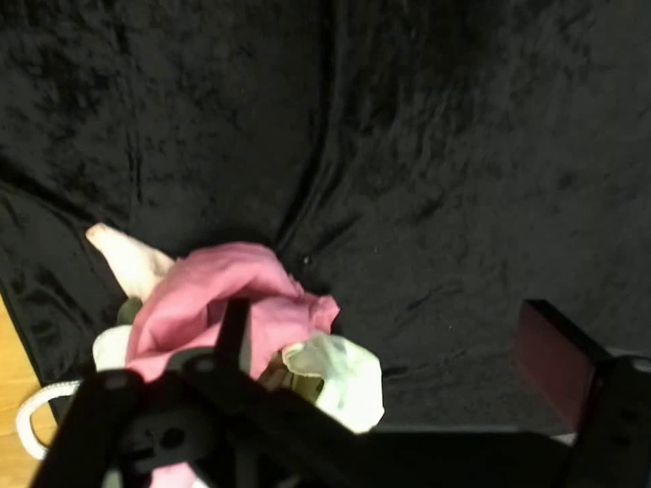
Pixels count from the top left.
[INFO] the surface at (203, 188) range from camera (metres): 0.479
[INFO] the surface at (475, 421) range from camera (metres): 0.668
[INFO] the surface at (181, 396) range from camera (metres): 0.108
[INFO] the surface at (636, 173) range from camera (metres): 0.551
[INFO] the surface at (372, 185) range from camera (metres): 0.508
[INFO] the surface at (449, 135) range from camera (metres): 0.499
